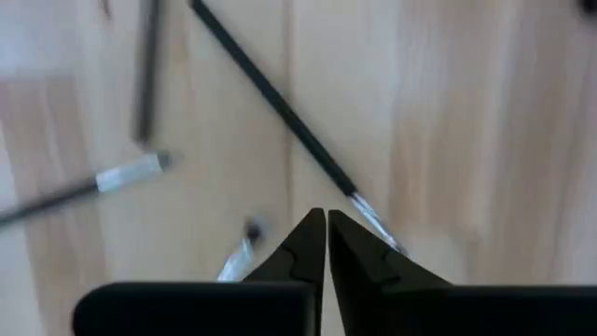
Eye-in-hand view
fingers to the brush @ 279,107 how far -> 5.1 cm
